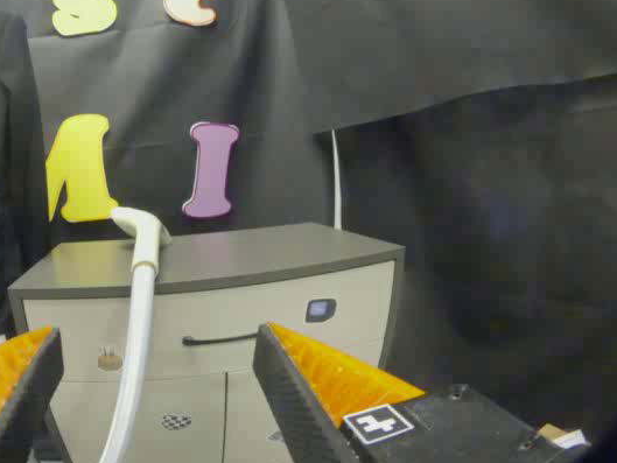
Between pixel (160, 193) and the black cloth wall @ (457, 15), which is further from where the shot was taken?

Pixel (160, 193)

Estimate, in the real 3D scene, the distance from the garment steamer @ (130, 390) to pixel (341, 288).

12.3 in

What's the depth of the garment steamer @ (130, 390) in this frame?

12.5 in

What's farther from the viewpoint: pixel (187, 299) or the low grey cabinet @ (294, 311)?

The low grey cabinet @ (294, 311)

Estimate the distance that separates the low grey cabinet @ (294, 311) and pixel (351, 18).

31.0 in

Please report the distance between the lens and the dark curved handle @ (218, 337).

18.2 in

